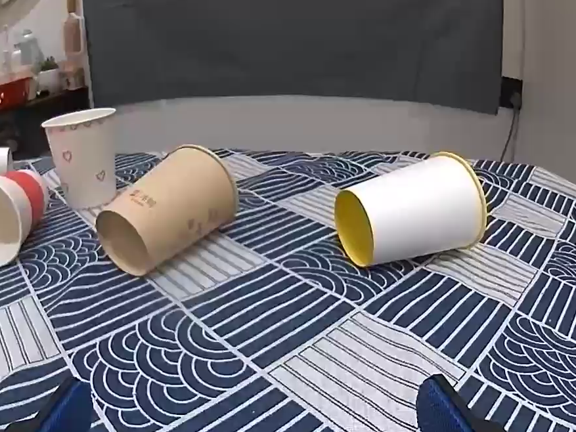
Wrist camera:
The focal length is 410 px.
the brown paper cup - width (millimetres) = 55
distance from camera to the brown paper cup (millimetres) = 257
object length the brown paper cup (millimetres) = 101
